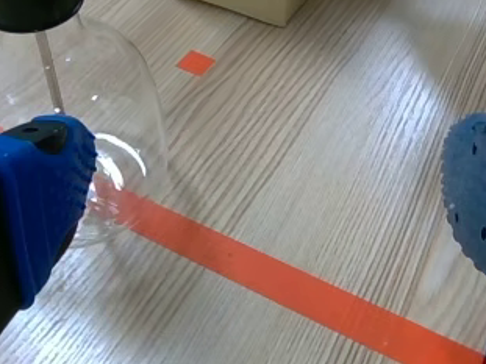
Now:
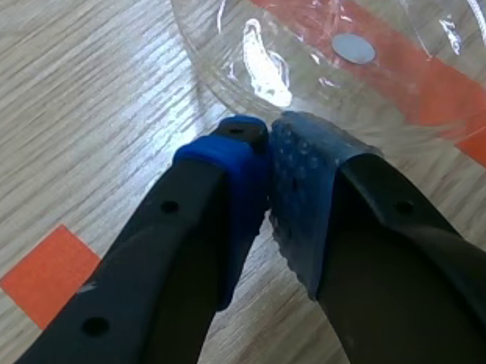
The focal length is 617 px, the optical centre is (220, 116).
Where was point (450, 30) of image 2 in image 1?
[132, 173]
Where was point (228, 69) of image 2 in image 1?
hidden
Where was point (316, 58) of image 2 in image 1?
hidden
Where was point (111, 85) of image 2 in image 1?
out of view
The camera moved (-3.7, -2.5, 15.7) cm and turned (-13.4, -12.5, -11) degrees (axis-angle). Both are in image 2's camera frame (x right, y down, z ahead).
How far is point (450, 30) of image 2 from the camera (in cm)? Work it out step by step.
Same point in image 1: (132, 173)
Lens distortion: small
Without the rotation = (132, 173) rotated by (13.4, 12.5, 11) degrees = (272, 23)
Shift in x = 272 - 450 = -178 px
Pixels from centre = 272 - 220 = 52 px
Depth = (focal length × move right - pixels from centre × move ahead) / shift = (617 × (-3.7) - 52 × 15.7) / (-178) = (-2282.9 - 816.4) / (-178) = -3099.3 / (-178) = 17.4 cm
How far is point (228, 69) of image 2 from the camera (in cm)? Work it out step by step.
Same point in image 1: hidden, so can't triangulate
Depth ≈ 17.0 cm
